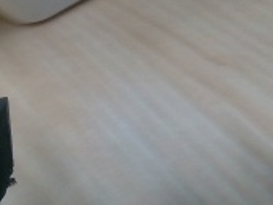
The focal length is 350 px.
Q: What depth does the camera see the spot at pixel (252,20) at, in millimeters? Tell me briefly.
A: The spot at pixel (252,20) sits 190 mm from the camera.
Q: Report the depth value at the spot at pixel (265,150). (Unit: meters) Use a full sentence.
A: In this image, the depth of the spot at pixel (265,150) is roughly 0.141 m.
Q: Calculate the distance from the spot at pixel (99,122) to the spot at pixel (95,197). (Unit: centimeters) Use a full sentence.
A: The Euclidean distance from the spot at pixel (99,122) to the spot at pixel (95,197) measures 3.3 cm.
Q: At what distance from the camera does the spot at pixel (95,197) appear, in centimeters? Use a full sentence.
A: From the lens, the spot at pixel (95,197) is about 12.5 cm away.
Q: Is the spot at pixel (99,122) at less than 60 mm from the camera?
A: Nope
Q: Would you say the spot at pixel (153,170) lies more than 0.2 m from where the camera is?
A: Nope
